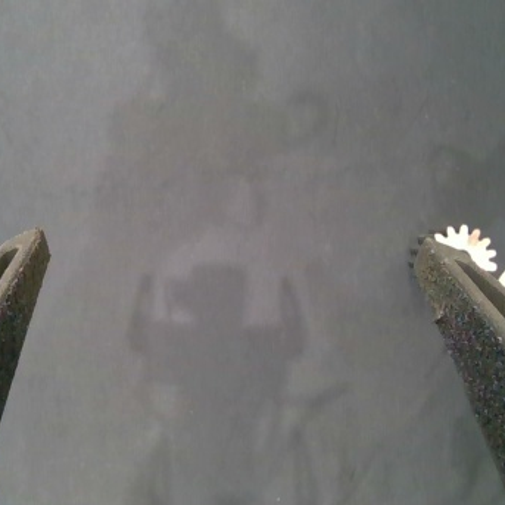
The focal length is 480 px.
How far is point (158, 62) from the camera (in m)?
0.38
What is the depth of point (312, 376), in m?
0.38
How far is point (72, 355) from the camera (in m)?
0.38
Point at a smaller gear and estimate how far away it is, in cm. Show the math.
Position in the image: (473, 242)
Edge pixels: (447, 229), (493, 257)
Span in pixels = sqrt((493 - 447)**2 + (257 - 229)**2) = 54 px
Real span ~ 4.1 cm
Distance = focal length * real span / span in pixels = 480 * 4.1 / 54 = 36.4 cm
